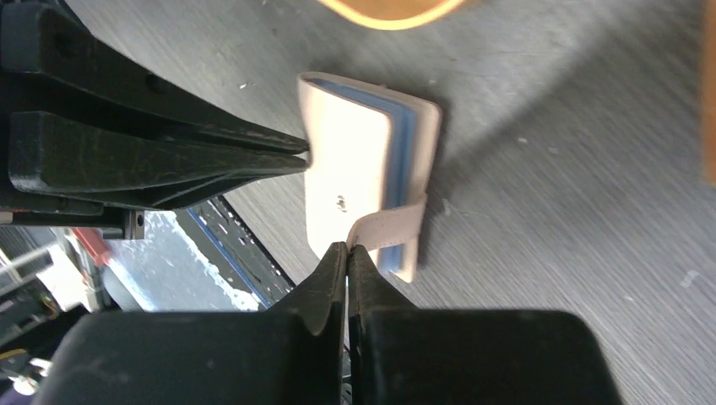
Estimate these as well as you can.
Operator: Does the surface at (90, 44) lie farther from the camera than the surface at (209, 227)?
A. No
B. Yes
Robot: A
Operator: quick check: the surface at (238, 375) or the surface at (442, 158) closer to cam?
A. the surface at (442, 158)
B. the surface at (238, 375)
Robot: B
Operator: The surface at (257, 24) or the surface at (603, 64), which one's closer?
A. the surface at (603, 64)
B. the surface at (257, 24)
Robot: A
Operator: what is distance of the surface at (160, 72) to the camera
A. 29 centimetres
B. 61 centimetres
Robot: A
Operator: Using depth, how far is the surface at (160, 72) from the surface at (603, 64)?
A. 21 centimetres
B. 29 centimetres
C. 42 centimetres
D. 59 centimetres
Robot: B
